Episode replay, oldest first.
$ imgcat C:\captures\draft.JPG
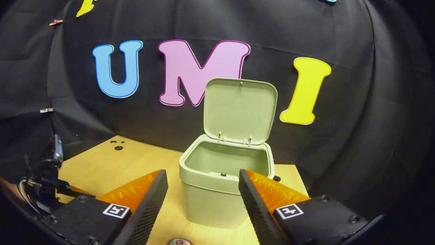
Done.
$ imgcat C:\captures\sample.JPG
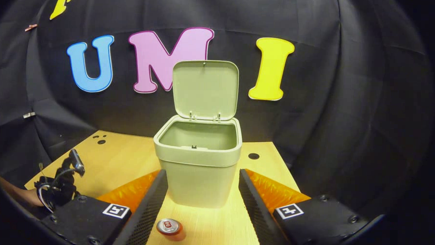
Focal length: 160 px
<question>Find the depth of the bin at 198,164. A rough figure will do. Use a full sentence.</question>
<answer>From where the picture was taken, the bin at 198,164 is about 31 cm away.</answer>
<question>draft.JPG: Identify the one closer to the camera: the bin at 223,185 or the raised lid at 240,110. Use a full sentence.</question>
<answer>Between the bin at 223,185 and the raised lid at 240,110, the one closer to the camera is the bin.</answer>
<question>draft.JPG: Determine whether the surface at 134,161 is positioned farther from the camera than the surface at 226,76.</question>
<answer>yes</answer>
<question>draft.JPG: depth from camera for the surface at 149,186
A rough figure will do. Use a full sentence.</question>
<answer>The estimated depth of the surface at 149,186 from the camera is 11 cm.</answer>
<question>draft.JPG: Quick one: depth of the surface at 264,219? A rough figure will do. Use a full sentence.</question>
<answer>The surface at 264,219 appears at a camera distance of 7 cm.</answer>
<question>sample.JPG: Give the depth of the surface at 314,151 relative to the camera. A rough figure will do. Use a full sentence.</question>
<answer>Relative to the camera, the surface at 314,151 sits at a depth of 66 cm.</answer>
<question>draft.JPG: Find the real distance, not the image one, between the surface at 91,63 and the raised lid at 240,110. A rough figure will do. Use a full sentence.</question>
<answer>Between the surface at 91,63 and the raised lid at 240,110, the distance is 75 cm.</answer>
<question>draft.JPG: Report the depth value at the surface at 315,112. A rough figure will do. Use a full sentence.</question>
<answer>The estimated depth of the surface at 315,112 from the camera is 53 cm.</answer>
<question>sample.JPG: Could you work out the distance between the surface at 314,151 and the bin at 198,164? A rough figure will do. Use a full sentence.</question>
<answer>The Euclidean distance from the surface at 314,151 to the bin at 198,164 measures 63 cm.</answer>
